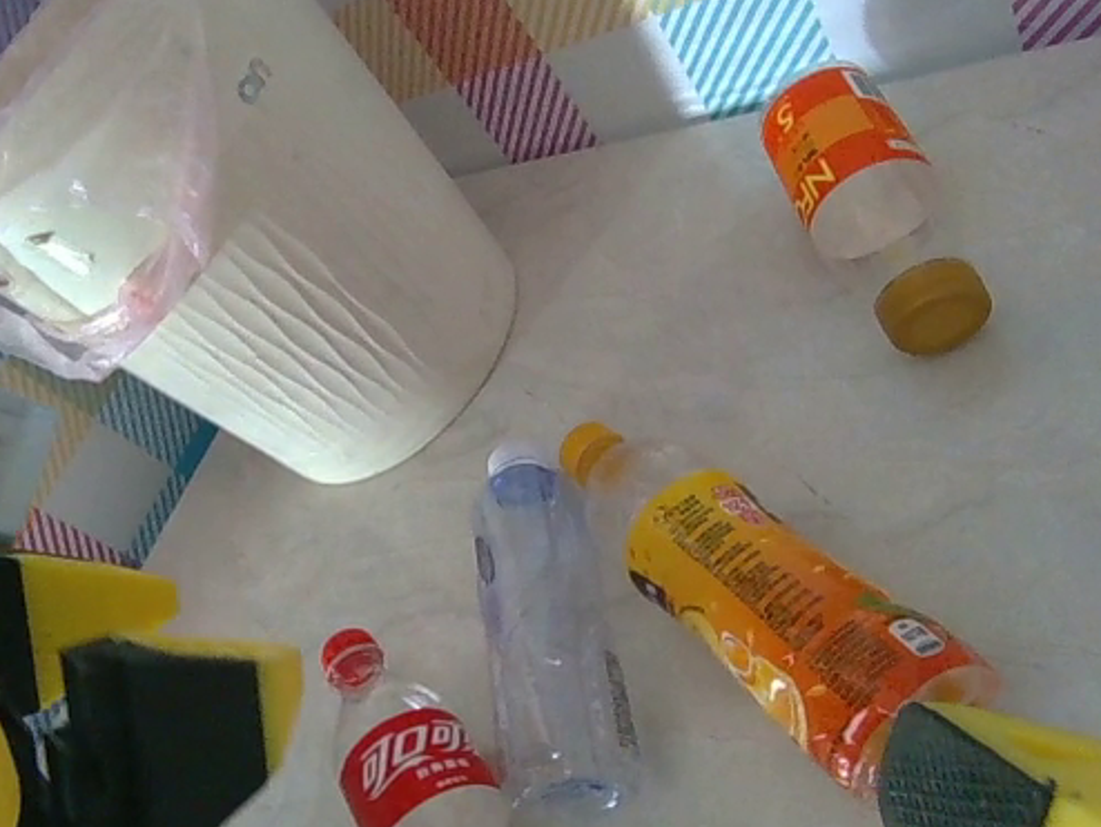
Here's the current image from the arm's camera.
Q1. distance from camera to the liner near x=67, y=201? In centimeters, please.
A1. 39.4

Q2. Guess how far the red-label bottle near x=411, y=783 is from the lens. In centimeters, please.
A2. 35.6

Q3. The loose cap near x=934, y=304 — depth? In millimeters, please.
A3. 351

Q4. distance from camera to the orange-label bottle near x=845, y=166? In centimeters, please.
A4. 39.0

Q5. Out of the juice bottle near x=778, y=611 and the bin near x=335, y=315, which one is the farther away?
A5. bin

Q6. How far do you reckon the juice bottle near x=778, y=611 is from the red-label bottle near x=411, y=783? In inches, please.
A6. 6.4

